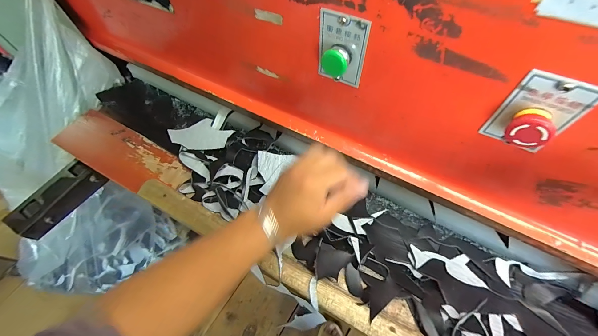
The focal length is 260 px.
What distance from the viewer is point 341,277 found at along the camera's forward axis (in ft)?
1.426

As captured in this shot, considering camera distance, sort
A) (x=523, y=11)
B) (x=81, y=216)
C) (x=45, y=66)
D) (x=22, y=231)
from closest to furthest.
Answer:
(x=523, y=11), (x=22, y=231), (x=45, y=66), (x=81, y=216)

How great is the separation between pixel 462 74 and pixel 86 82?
0.759 meters

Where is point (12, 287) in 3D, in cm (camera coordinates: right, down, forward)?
(-123.1, 51.4, 113.4)

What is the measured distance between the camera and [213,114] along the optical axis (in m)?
0.625

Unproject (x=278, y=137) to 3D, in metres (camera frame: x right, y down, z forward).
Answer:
(-0.043, -0.064, 0.544)

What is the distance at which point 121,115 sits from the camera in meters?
0.615

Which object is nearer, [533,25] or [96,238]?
[533,25]

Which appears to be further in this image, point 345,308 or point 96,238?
point 96,238

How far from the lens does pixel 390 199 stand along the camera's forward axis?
1.698ft

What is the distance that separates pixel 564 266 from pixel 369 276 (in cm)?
30.1

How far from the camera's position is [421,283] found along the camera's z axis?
0.424m

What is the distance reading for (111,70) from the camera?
641mm

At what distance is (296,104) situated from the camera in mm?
642

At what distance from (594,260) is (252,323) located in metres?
1.143

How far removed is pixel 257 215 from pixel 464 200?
12.29 inches

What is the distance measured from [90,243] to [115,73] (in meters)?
0.592

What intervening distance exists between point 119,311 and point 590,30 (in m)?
0.468

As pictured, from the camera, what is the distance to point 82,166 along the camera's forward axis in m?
0.570

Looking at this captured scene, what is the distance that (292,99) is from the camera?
637mm

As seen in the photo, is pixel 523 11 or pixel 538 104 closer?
pixel 523 11

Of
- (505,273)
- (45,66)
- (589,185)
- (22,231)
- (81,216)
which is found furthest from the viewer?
(81,216)

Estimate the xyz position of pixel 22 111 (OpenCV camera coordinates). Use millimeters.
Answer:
(-696, -142, 664)
